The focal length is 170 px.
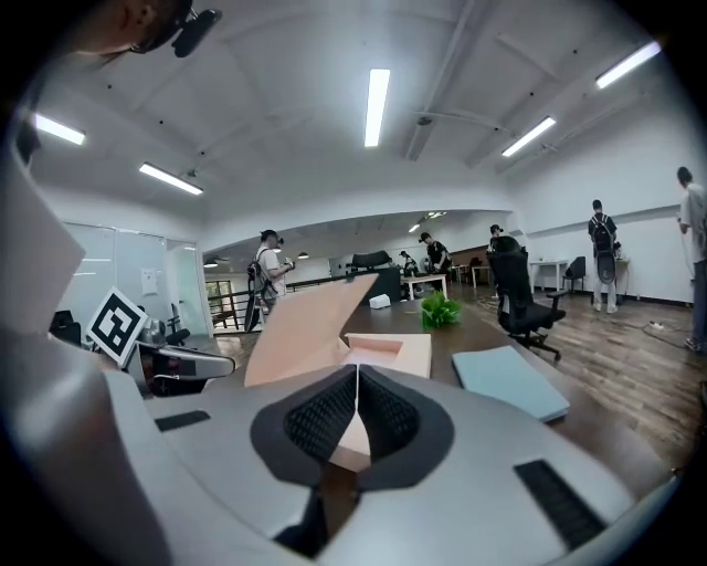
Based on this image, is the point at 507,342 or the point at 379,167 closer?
the point at 507,342

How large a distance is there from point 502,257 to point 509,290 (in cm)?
30.0

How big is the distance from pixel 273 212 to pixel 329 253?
1886 millimetres

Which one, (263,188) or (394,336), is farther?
(263,188)

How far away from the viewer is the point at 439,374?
30.7 cm

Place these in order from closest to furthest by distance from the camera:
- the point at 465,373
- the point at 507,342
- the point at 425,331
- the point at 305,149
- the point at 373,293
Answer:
the point at 465,373 < the point at 507,342 < the point at 425,331 < the point at 373,293 < the point at 305,149

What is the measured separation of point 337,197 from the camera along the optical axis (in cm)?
321.2

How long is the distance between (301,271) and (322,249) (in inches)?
34.19

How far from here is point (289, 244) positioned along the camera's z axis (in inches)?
188.23

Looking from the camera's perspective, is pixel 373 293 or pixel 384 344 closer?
pixel 384 344

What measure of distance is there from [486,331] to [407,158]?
158.29 inches

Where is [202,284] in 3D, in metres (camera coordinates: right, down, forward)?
(-3.747, 0.023, 3.192)

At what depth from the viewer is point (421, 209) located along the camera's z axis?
322.6 cm

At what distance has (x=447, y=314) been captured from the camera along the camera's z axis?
56.6 cm

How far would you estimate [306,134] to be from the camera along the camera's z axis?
240.9 cm

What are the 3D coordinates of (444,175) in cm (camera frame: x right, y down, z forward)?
(199.1, -247.9, 316.5)

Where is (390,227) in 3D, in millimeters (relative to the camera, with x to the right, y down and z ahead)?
(1007, -1720, 4876)

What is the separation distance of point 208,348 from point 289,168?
417.7 cm

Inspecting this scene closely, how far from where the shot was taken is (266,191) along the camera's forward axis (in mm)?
3190

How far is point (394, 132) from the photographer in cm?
249.4

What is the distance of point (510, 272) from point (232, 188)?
526.4cm

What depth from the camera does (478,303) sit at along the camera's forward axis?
3178 mm

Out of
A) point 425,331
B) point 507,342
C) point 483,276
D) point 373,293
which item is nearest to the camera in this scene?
point 507,342
